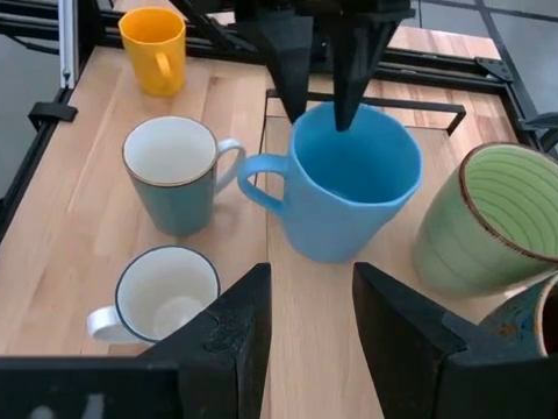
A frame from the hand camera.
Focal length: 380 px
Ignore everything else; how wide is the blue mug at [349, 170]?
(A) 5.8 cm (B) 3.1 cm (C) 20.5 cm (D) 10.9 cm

(D)

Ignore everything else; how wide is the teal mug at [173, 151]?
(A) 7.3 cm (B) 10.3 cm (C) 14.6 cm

(B)

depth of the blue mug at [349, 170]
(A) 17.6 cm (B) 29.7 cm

(B)

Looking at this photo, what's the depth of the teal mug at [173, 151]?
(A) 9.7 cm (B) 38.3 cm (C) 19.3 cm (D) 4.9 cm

(B)

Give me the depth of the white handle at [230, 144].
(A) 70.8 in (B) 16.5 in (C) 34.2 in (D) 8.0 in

(B)

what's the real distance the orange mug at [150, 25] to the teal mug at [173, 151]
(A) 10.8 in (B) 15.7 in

(A)

